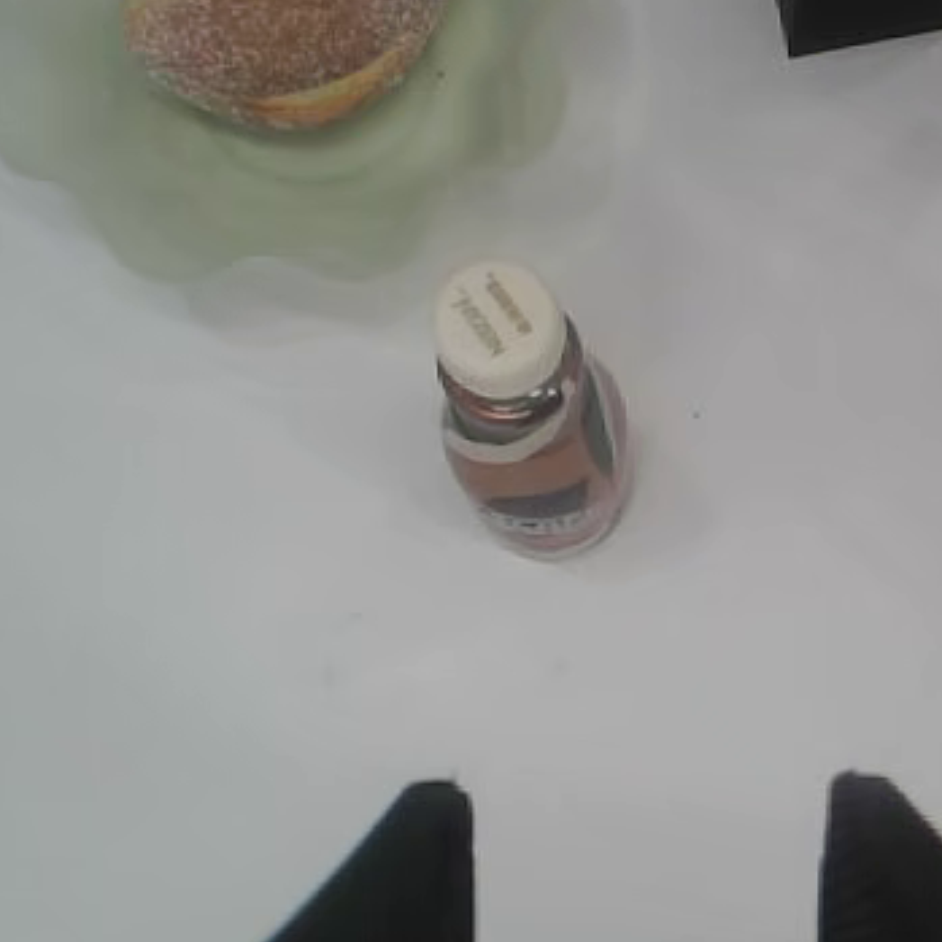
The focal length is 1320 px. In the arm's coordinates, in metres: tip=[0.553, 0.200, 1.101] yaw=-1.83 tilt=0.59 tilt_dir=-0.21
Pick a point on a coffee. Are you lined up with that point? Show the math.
Coffee: at (527, 408)
Where the gripper would land: (662, 841)
Gap right in the picture: about -0.035 m
Gap up in the picture: about 0.110 m
Picture right, in the arm's axes = (cos(yaw), sin(yaw)) = (cos(-1.83), sin(-1.83)) = (-0.256, -0.967)
Picture up, in the arm's axes = (-sin(yaw), cos(yaw)) = (0.967, -0.256)
Move = gap right * picture right + gap up * picture up = -0.035 * (-0.256, -0.967) + 0.110 * (0.967, -0.256) = (0.115, 0.006) m
New position = tip + move = (0.553, 0.200) + (0.115, 0.006) = (0.668, 0.206) m
Distance to move = sqrt(0.115^2 + 0.006^2) = 0.115 m
Lined up (within 0.02 m)? 0.115 >= 0.02, so no
